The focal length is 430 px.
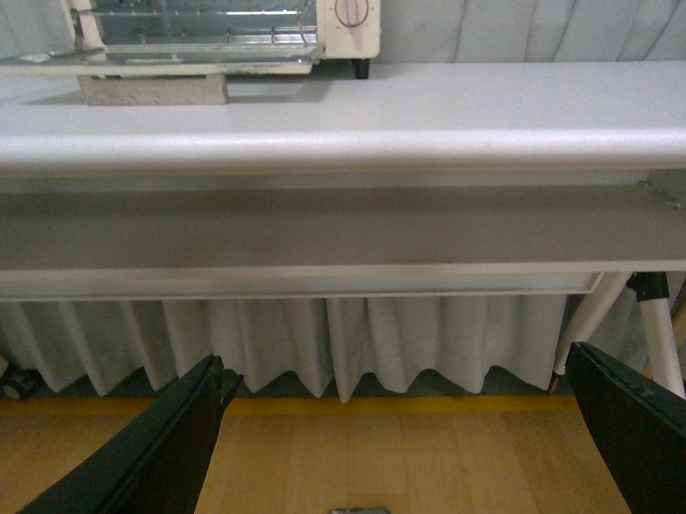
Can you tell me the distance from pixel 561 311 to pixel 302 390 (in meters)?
0.565

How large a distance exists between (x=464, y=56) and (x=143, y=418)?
0.677m

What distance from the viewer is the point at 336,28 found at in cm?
53.8

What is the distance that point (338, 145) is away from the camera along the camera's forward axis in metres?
0.306

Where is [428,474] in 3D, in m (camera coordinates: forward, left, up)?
(0.825, -0.164, -0.414)

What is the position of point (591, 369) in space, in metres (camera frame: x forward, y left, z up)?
(0.091, -0.053, -0.023)

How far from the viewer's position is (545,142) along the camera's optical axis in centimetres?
30.6

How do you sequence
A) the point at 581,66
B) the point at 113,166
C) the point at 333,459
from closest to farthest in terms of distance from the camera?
the point at 113,166
the point at 581,66
the point at 333,459

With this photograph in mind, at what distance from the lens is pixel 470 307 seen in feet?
2.772

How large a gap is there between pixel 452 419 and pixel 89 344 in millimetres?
801

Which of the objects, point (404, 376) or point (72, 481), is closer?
point (72, 481)

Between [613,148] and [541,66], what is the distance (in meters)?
0.430

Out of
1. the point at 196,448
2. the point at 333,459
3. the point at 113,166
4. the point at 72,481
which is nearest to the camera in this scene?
the point at 72,481

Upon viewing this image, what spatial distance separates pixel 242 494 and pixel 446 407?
17.63 inches

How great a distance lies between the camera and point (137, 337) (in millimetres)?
909

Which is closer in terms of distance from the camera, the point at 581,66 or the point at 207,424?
the point at 207,424

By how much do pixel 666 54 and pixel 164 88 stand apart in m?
0.716

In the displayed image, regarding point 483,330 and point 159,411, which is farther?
point 483,330

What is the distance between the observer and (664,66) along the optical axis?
0.639m

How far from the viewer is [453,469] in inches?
32.74

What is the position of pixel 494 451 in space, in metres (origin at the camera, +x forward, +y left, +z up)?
(0.852, -0.303, -0.381)

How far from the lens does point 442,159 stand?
0.311m

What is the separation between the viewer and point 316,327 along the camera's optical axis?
871mm
